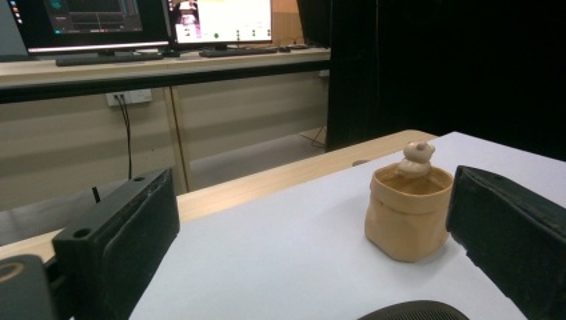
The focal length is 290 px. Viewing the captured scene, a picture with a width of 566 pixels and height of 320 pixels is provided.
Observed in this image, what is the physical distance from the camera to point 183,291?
0.251 metres

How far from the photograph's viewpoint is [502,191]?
0.239ft

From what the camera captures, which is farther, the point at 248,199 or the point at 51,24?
the point at 51,24

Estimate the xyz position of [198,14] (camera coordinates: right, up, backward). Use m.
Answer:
(-0.447, 0.767, -1.511)

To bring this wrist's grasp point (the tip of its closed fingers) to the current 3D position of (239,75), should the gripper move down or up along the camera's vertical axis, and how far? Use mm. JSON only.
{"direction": "up", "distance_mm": 317}

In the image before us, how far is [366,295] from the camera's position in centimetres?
24.7

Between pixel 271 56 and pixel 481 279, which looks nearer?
pixel 481 279

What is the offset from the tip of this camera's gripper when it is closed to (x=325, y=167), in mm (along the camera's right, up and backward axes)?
(64, -5, -401)

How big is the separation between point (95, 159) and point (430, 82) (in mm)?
1424

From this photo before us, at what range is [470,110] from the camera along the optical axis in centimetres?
103.6

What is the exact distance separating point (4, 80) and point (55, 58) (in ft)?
1.643

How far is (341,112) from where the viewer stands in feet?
4.651

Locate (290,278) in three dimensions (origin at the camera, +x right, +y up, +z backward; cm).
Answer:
(0.6, -10.8, -26.5)

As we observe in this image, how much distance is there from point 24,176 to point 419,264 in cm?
139.2

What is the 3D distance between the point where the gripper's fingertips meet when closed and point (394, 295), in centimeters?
19.2

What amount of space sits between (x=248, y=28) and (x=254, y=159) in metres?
0.828

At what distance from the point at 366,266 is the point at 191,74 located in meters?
0.872

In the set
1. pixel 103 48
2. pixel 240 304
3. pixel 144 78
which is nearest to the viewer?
pixel 240 304

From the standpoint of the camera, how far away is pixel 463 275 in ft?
0.871

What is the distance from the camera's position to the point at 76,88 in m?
0.815

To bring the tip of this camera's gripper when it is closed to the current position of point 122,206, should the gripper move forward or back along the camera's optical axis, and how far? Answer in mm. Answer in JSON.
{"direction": "back", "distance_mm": 46}

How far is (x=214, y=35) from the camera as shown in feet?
5.210

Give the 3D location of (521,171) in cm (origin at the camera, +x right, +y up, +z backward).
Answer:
(37.0, -1.7, -44.8)

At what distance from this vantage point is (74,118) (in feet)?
3.673

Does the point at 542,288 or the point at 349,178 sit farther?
the point at 349,178

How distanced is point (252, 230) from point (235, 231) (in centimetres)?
1.9

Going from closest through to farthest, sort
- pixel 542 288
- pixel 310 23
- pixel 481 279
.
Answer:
pixel 542 288
pixel 481 279
pixel 310 23
